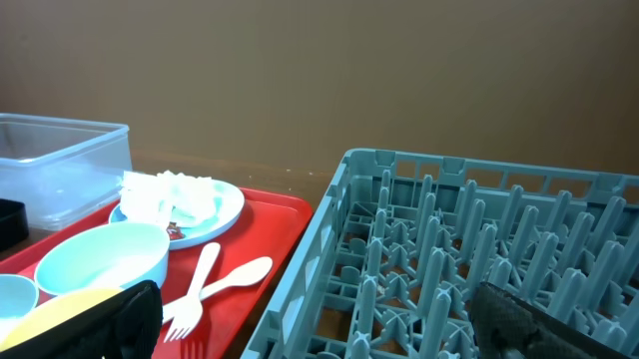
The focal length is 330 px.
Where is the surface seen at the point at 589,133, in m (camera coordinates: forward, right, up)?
(0.506, 0.431, 0.071)

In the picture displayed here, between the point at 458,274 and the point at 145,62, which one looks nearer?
the point at 458,274

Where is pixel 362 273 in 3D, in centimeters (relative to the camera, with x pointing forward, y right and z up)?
(36.0, 5.2, -10.6)

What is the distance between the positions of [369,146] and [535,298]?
353 millimetres

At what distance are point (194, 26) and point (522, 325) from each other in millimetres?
668

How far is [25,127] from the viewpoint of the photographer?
60.9 centimetres

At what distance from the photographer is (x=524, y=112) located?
0.52 m

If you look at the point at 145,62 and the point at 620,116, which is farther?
the point at 145,62

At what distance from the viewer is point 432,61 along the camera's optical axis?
1.709ft

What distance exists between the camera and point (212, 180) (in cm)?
53.5

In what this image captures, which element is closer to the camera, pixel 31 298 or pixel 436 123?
pixel 31 298

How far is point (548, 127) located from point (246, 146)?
1.767ft

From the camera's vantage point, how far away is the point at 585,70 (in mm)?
476

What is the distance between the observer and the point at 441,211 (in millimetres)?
463

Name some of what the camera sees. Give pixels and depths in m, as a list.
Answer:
- fork (195,290): 0.328 m

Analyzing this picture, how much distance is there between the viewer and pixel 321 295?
31.4cm

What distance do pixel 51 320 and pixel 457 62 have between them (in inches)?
22.51

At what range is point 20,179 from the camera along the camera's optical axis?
16.81 inches
